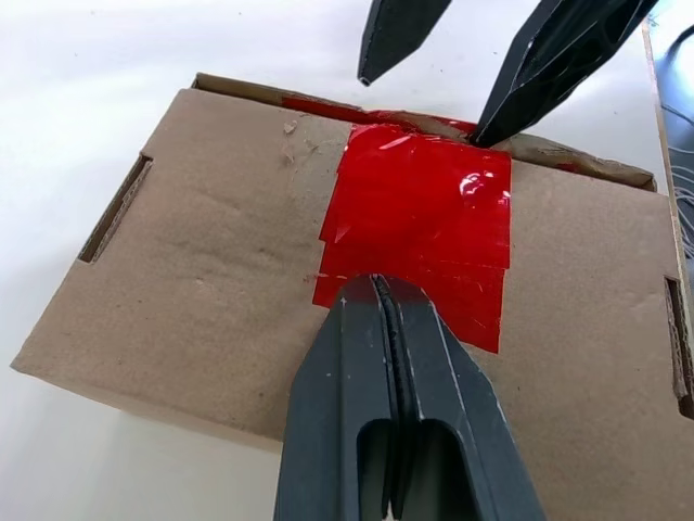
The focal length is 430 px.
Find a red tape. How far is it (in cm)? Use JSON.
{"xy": [418, 232], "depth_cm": 11.4}
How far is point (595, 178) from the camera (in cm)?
12.6
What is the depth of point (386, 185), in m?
0.121
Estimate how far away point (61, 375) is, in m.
0.090
